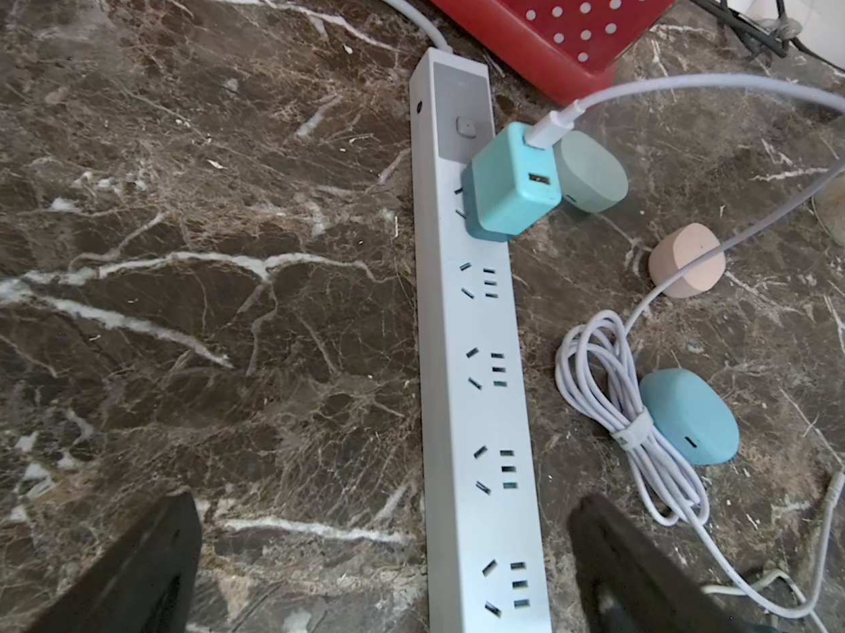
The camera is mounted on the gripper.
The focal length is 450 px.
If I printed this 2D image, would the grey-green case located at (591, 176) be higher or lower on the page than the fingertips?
Higher
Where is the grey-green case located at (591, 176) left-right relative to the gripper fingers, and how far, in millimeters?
142 millimeters to the right
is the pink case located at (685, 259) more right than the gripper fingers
Yes
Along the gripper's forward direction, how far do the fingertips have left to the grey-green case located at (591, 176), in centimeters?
Roughly 23.5 centimeters
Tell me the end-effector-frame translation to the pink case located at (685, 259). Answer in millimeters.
211 millimeters to the right / 51 millimeters down / 218 millimeters forward
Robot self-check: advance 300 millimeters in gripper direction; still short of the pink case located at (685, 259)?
No
